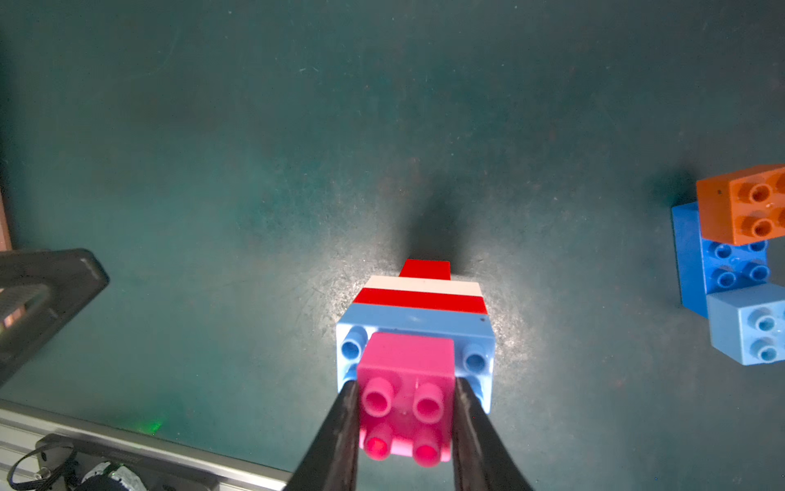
Q1. I wonder which is closer to the gripper fingertips, the pink brick seen at column 407, row 365 or the blue brick seen at column 718, row 266.
A1. pink brick

